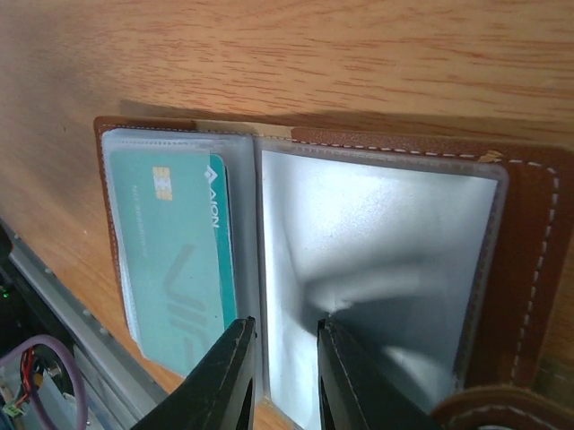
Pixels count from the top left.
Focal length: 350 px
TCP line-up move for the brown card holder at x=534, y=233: right by 1.7 inches and up by 1.6 inches
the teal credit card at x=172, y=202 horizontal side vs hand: left
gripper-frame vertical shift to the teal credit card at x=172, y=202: up by 1.0 inches
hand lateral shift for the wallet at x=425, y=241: right by 1.1 inches
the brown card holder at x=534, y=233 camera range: 2.4 inches
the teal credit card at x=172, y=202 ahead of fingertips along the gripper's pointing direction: 1.2 inches
